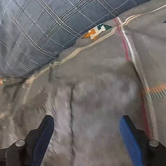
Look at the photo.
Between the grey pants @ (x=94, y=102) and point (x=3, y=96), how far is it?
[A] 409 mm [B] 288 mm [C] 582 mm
C

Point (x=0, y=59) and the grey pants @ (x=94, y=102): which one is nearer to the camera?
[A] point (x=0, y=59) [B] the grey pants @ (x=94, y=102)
B

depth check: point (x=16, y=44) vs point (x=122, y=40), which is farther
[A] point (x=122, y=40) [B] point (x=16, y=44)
B

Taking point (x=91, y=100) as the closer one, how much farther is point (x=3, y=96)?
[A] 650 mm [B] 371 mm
B

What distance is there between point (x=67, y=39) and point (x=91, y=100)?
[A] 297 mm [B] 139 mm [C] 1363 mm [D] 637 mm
A

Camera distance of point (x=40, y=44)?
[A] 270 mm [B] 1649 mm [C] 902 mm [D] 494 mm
D

